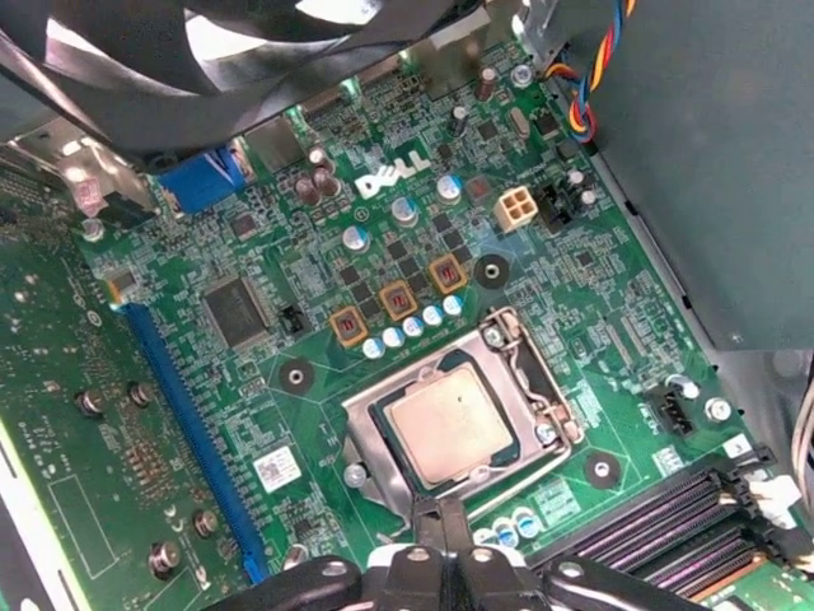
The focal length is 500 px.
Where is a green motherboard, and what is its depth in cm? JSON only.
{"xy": [382, 294], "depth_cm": 16.5}
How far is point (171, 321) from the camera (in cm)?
17.2
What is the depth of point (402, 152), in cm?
17.7
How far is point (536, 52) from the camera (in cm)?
18.0
